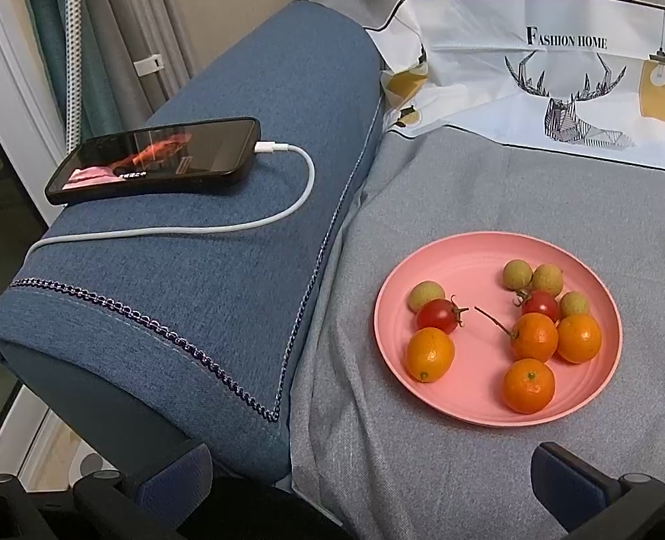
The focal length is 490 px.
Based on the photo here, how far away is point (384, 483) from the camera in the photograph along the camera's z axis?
29.3 centimetres

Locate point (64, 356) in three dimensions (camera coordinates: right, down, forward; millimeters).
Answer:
(-144, 42, 232)

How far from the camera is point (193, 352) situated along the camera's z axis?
259 mm

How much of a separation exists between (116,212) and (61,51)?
65.7 cm

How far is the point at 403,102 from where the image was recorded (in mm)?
681

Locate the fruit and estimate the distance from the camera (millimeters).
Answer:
(527, 335), 337 millimeters

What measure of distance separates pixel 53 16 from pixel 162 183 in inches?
26.52

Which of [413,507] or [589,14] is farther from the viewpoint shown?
[589,14]

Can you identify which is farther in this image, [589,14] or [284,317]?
[589,14]

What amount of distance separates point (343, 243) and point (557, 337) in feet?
0.685

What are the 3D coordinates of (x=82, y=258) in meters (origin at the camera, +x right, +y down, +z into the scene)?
(-0.155, -0.011, 0.277)

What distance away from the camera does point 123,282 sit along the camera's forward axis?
10.45 inches

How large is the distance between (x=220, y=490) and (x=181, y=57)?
0.957 m

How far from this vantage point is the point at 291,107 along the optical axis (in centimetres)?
42.9

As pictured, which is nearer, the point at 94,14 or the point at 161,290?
the point at 161,290

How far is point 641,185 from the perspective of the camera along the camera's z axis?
1.624ft

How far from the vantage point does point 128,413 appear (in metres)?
0.250

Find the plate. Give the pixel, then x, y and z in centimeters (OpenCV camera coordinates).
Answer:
(467, 256), at (12.2, -1.4, 43.4)

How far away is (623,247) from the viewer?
43.6 centimetres
